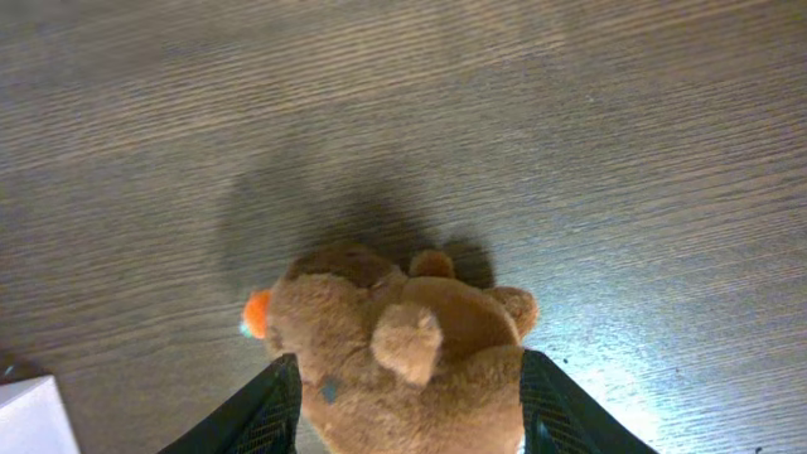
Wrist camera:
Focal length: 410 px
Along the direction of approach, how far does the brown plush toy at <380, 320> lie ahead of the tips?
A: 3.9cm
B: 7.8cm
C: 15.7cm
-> A: 3.9cm
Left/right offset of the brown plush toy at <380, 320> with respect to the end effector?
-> 0.7cm to the left
